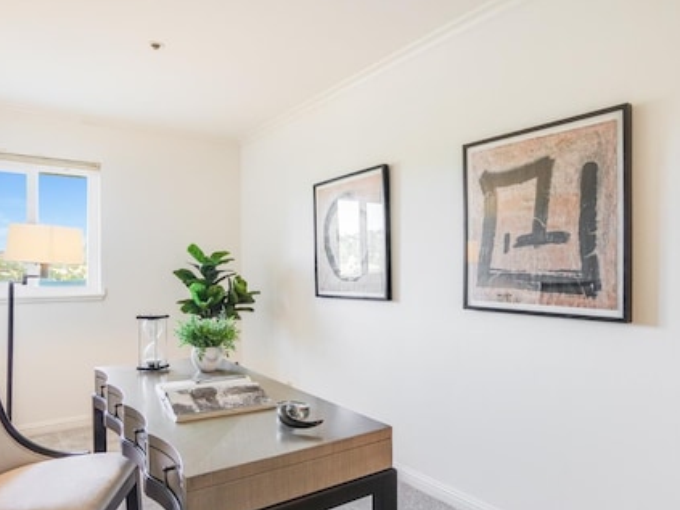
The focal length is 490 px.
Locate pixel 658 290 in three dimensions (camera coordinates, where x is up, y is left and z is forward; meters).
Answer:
(-0.13, -1.13, 1.67)

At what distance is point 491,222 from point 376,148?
1031 mm

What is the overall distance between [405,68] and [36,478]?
2.54 metres

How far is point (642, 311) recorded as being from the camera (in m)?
1.71

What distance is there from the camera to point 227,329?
212 cm

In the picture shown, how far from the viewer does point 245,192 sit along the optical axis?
15.2 feet

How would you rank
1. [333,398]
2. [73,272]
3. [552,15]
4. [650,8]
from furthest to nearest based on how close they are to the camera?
[73,272], [333,398], [552,15], [650,8]

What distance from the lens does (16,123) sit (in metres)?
3.76

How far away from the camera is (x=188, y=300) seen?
4.08m

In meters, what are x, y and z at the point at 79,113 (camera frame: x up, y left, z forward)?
(1.07, 1.97, 3.88)

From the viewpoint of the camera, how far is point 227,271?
4562mm

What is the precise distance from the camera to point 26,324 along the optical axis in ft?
12.2

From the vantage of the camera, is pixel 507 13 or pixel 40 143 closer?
pixel 507 13

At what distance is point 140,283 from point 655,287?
374 centimetres

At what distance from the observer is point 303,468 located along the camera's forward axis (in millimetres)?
1250

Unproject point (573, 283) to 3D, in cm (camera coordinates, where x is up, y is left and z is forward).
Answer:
(-12, -93, 189)

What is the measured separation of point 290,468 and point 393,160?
2.02 metres

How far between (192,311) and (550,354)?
107 inches

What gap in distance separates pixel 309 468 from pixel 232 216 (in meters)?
3.62

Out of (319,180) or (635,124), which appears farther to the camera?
(319,180)

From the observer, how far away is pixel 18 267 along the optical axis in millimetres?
3788

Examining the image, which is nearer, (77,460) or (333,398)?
(77,460)

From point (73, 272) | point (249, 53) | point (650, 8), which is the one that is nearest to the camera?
point (650, 8)
